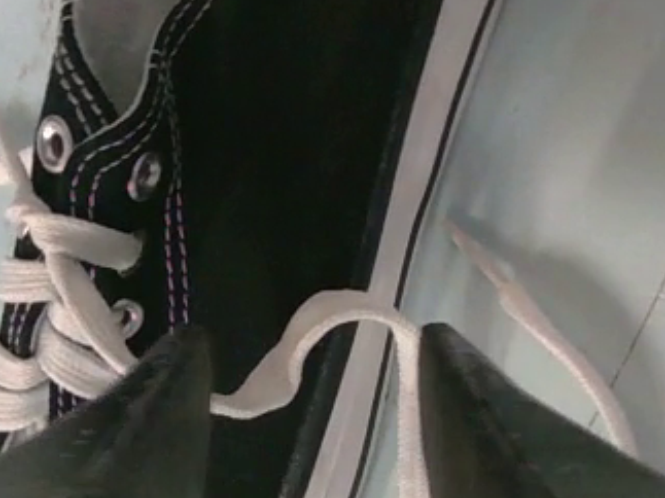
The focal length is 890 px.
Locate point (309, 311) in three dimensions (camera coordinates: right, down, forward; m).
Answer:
(-0.004, 0.011, 0.162)

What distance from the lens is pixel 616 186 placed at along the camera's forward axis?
0.165 meters

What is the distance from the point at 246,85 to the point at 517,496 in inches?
3.76

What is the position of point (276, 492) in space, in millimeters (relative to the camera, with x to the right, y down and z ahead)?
(-11, 49, 178)

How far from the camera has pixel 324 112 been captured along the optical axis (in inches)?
6.08

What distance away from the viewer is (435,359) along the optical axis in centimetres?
12.2

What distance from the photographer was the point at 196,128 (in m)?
0.154

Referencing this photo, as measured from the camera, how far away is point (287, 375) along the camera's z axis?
0.540ft

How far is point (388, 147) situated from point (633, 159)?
1.79 inches

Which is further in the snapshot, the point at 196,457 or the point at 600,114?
the point at 600,114

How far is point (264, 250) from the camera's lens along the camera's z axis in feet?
0.528

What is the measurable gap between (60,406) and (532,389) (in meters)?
0.093

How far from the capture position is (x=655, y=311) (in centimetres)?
16.5

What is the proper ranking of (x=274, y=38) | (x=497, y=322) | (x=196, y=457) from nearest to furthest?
(x=196, y=457), (x=274, y=38), (x=497, y=322)

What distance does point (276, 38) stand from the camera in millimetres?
150

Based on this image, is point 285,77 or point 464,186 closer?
point 285,77

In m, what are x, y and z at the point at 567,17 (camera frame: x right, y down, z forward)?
(0.044, -0.044, 0.166)

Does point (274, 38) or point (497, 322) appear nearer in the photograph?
point (274, 38)

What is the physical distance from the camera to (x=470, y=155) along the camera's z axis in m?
0.179

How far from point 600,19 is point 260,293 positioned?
0.080 meters

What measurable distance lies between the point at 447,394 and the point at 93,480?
45 millimetres

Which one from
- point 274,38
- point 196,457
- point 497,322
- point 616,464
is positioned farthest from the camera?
point 497,322

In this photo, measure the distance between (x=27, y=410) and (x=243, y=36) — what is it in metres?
0.084
